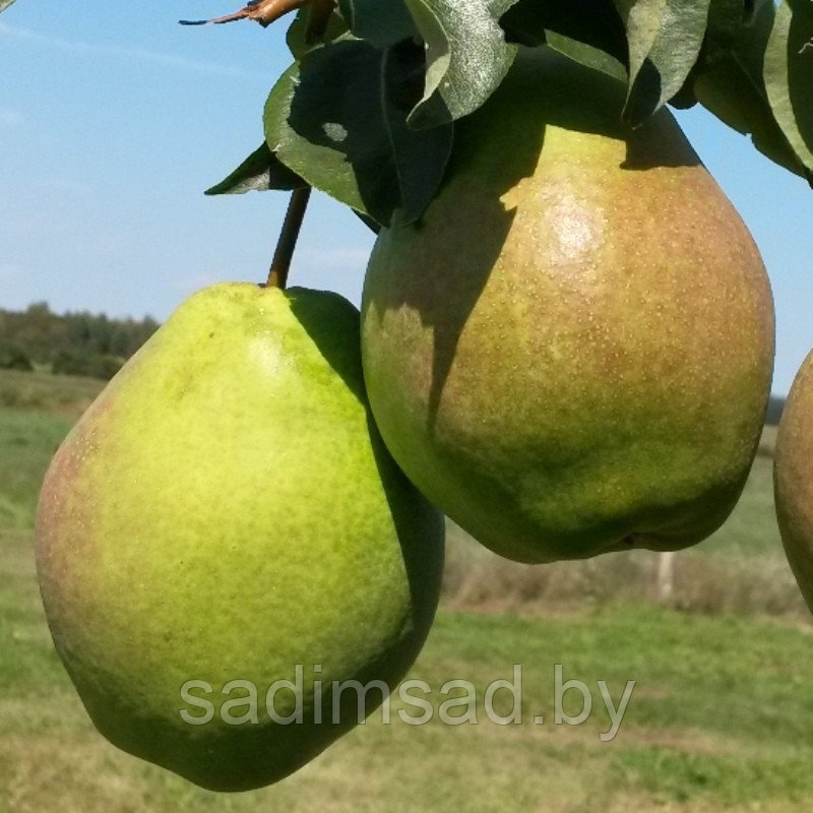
<question>Report the depth value at the green pear at (569, 328). Use centimetres. Number only.</question>
<answer>37.8</answer>
<question>Report the depth value at the pear stem at (289, 238). Use centimetres. Number only.</question>
<answer>45.0</answer>
<question>Report the depth value at the green leaf at (358, 128). Use centimetres. Number only.</question>
<answer>41.1</answer>
<question>In the real world, how wide is the pear stem at (289, 238) (centimetres)? Number only.</question>
<answer>0.4</answer>
<question>I'm curious how wide the green leaf at (358, 128) is. Use centimetres. Number only.</question>
<answer>3.6</answer>
<question>I'd like to know the width of the green pear at (569, 328). Use centimetres. Number only.</question>
<answer>7.5</answer>
